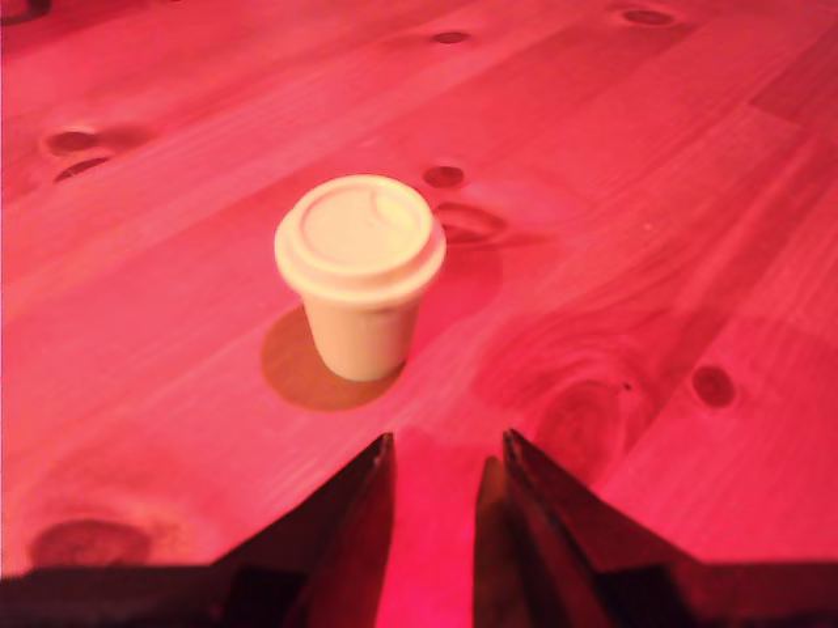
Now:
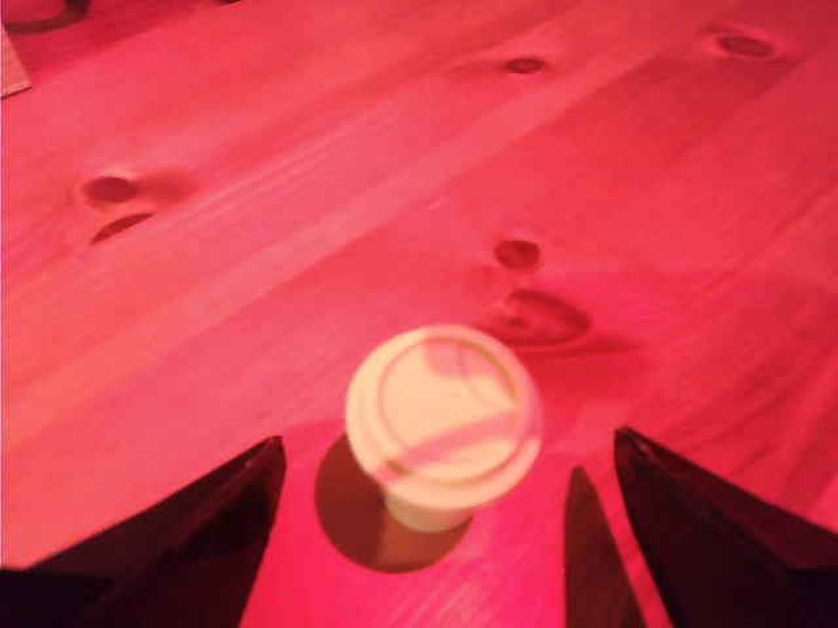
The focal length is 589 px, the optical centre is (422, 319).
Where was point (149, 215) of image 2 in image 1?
[107, 158]
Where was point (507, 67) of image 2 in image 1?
[434, 39]
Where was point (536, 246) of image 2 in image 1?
[460, 170]
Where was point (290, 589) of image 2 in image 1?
[238, 428]
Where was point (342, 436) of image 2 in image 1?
[286, 313]
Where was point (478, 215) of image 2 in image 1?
[408, 148]
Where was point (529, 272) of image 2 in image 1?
[454, 190]
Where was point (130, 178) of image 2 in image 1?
[89, 132]
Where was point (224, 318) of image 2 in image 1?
[176, 232]
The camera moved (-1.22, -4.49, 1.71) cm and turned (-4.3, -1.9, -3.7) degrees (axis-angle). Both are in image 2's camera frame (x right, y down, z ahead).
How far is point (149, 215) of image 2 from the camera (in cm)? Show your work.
In image 1: (107, 158)
Lens distortion: small
With the camera's turn undone = (107, 158) rotated by (4.3, 1.9, 3.7) degrees = (137, 93)
Shift in y = 93 - 215 = -122 px
Pixels from centre = 93 - 319 = -226 px
Depth = (focal length * move down - pixels from centre * move ahead) / shift = (589 * (-4.49) - (-226) * 1.71) / (-122) = (-2644.61 - (-386.46)) / (-122) = -2258.15 / (-122) = 18.5 cm
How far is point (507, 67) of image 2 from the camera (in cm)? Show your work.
In image 1: (434, 39)
Lens distortion: small
With the camera's turn undone = (434, 39) rotated by (4.3, 1.9, 3.7) degrees = (475, -16)
Shift in y = -16 - 67 = -83 px
Pixels from centre = -16 - 319 = -335 px
Depth = (focal length * move down - pixels from centre * move ahead) / shift = (589 * (-4.49) - (-335) * 1.71) / (-83) = (-2644.61 - (-572.85)) / (-83) = -2071.76 / (-83) = 25.0 cm
